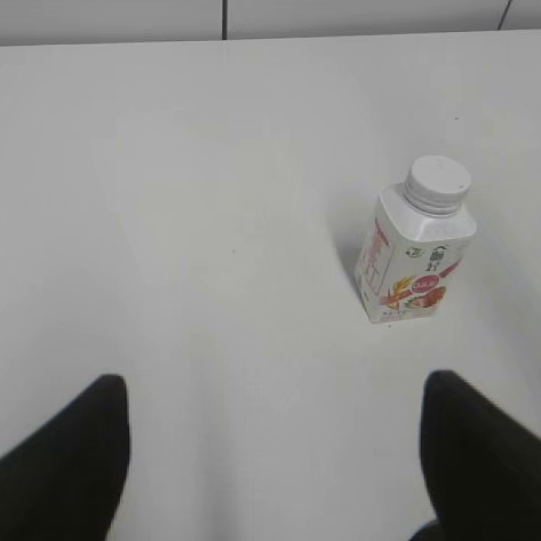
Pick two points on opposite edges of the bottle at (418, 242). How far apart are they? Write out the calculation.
Actual size ≈ 5.2 cm
Edges: (373, 228), (463, 257)
Apparent size = √((463 − 373)² + (257 − 228)²) = 95 px
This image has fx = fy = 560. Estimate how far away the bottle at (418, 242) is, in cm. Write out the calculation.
Depth = focal length × actual size ÷ apparent size = 560 × 5.2 ÷ 95 = 30.7 cm
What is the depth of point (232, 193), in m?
0.433
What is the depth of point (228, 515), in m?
0.275
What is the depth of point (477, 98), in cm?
54.1
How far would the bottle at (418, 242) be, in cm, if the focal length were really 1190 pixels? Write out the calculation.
Depth = focal length × actual size ÷ apparent size = 1190 × 5.2 ÷ 95 = 65.1 cm
